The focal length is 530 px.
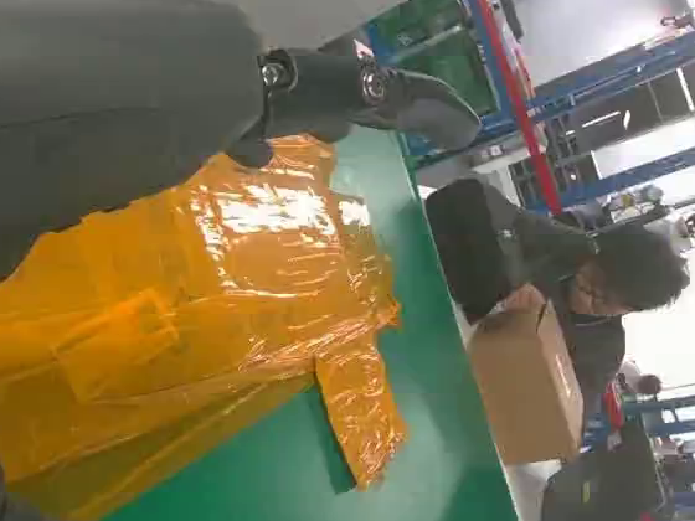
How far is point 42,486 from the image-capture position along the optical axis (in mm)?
228

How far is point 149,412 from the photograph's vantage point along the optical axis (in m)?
0.278

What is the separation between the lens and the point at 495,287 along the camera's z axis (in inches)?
34.24

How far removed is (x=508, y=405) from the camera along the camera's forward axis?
2.721ft

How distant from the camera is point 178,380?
298 mm

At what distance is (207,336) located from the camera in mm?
325
